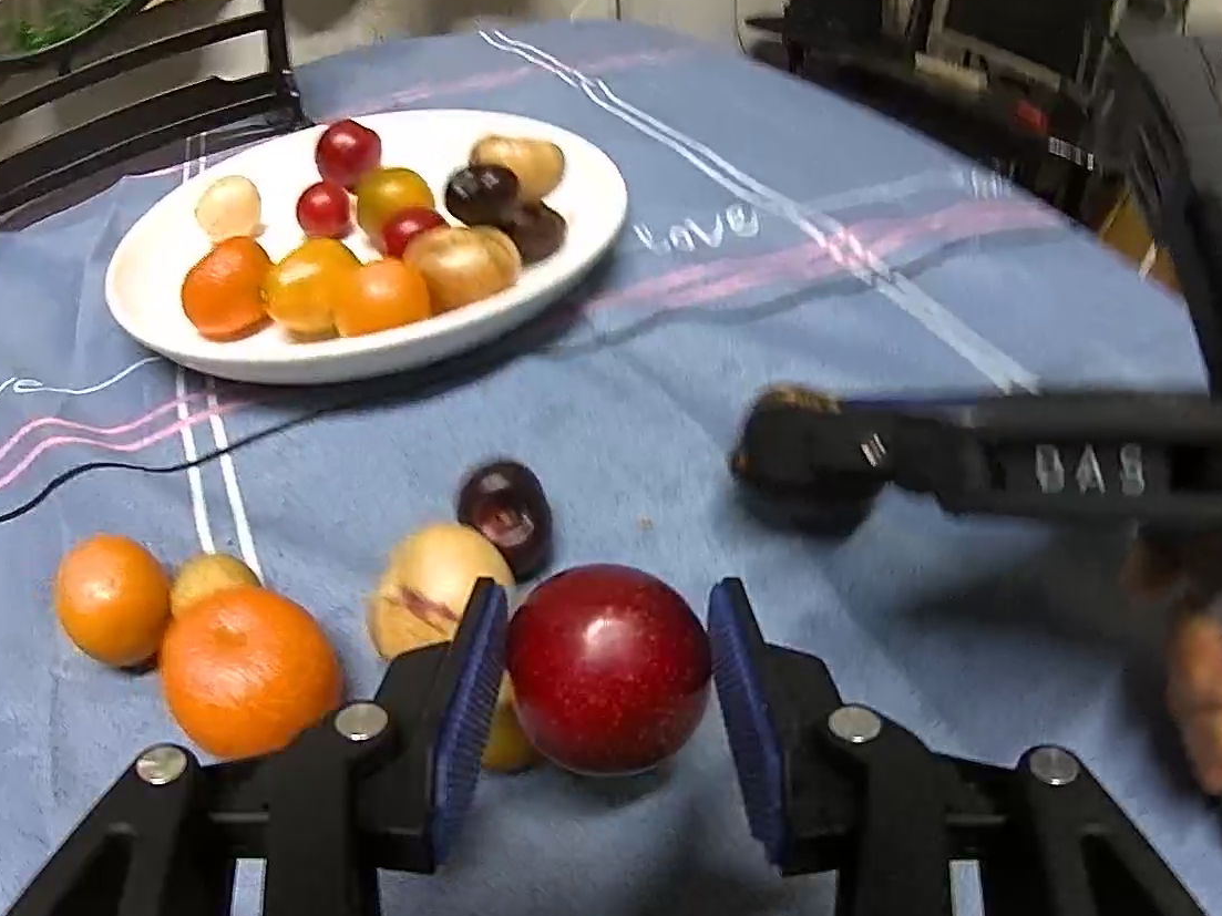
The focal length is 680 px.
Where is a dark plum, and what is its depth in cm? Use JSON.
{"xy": [502, 502], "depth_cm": 18.2}
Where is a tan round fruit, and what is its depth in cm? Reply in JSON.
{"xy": [433, 597], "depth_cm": 15.0}
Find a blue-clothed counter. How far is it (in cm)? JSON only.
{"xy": [827, 337], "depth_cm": 27.6}
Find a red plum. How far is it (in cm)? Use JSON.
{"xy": [607, 667], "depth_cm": 10.9}
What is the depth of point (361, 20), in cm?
96.0
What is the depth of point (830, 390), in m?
0.25
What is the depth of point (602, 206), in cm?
30.8
